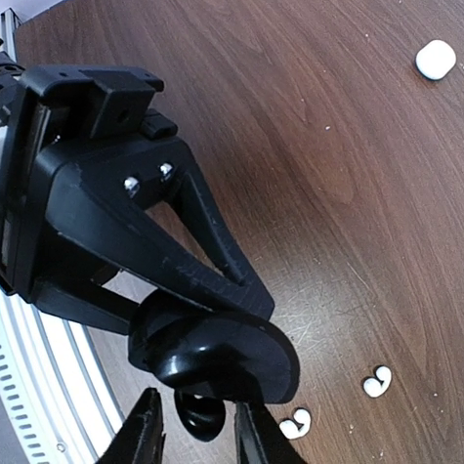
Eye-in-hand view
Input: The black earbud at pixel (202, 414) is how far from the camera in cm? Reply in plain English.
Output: Measured from the camera, the black earbud at pixel (202, 414) is 8.6 centimeters away.
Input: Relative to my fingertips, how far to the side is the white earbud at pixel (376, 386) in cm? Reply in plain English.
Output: Seen from the wrist camera, the white earbud at pixel (376, 386) is offset from the fingertips by 15.7 centimeters to the right.
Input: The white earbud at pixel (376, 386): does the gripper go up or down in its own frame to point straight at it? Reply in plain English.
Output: In the gripper's own frame, pointing straight at the white earbud at pixel (376, 386) requires the gripper to move down.
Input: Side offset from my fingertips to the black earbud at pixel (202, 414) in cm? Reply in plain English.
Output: The lateral shift required before the jaws line up with the black earbud at pixel (202, 414) is 0.1 centimeters to the right.
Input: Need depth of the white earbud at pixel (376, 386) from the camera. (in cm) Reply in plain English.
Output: The distance from the camera to the white earbud at pixel (376, 386) is 23.6 centimeters.
